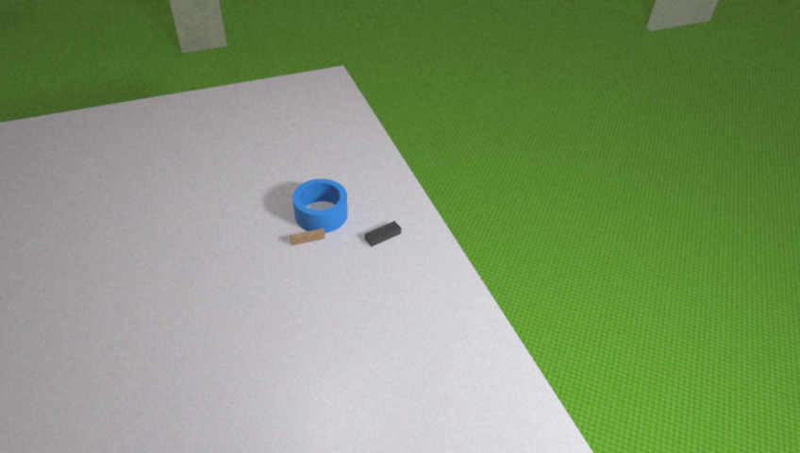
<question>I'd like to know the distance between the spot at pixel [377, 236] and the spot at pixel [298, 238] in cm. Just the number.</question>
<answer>14.4</answer>
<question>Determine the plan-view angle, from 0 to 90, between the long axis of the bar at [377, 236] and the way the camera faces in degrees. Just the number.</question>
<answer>54</answer>
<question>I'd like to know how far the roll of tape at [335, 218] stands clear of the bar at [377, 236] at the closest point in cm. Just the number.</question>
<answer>5.5</answer>
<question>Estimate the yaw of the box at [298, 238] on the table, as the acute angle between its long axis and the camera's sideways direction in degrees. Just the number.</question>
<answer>19</answer>
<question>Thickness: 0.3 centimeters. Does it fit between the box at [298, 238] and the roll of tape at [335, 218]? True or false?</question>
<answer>True</answer>
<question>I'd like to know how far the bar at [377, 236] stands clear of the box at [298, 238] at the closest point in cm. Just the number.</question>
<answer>7.3</answer>
